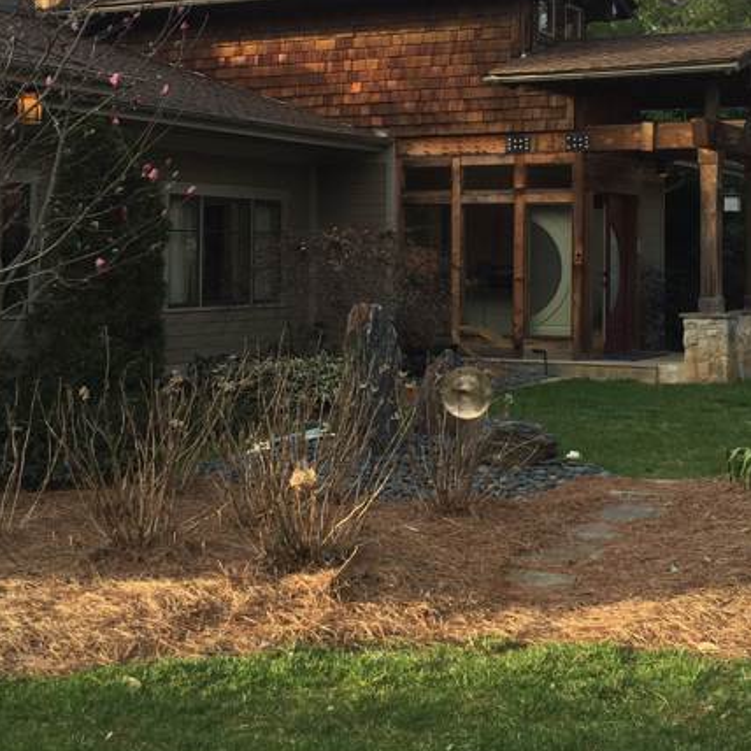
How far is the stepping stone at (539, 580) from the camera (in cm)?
564.1
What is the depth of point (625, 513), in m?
6.96
